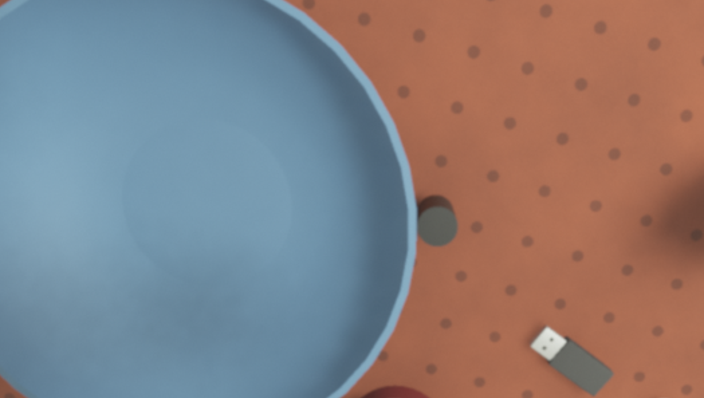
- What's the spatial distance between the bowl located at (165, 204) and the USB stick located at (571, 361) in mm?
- 200 mm
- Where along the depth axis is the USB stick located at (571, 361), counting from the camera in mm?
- 292 mm
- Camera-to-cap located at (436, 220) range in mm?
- 264 mm
